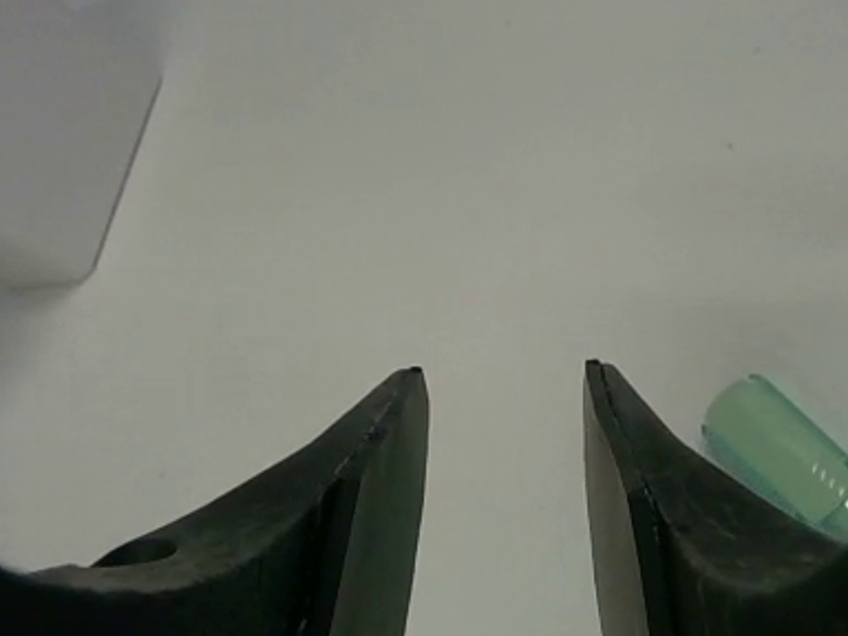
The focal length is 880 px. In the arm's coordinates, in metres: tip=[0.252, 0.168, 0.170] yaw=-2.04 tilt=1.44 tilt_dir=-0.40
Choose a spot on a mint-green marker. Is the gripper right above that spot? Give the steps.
Mint-green marker: at (762, 438)
Spot straight below the gripper: (754, 560)
Offset right in the image ≈ 0.012 m
Offset up in the image ≈ 0.030 m
Image right, in the arm's axes = (cos(yaw), sin(yaw)) = (cos(-2.04), sin(-2.04)) = (-0.452, -0.892)
Image up, in the arm's axes = (-sin(yaw), cos(yaw)) = (0.892, -0.452)
Move = offset right * image right + offset up * image up = 0.012 * (-0.452, -0.892) + 0.030 * (0.892, -0.452) = (0.021, -0.024) m
Target = tip + move = (0.252, 0.168) + (0.021, -0.024) = (0.273, 0.144) m
Length of the move = sqrt(0.021^2 + (-0.024)^2) = 0.032 m
Lined up (within 0.02 m)? 0.032 >= 0.02, so no
